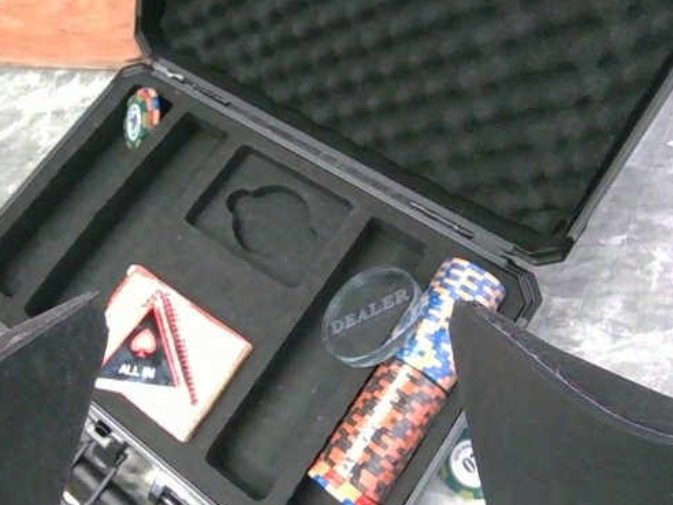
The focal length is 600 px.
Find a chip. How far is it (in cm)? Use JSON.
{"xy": [144, 108], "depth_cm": 42.0}
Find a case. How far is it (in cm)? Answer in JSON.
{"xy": [413, 69], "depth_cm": 35.3}
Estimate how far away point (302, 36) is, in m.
0.383
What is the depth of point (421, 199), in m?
0.361
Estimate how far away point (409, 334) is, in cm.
32.3
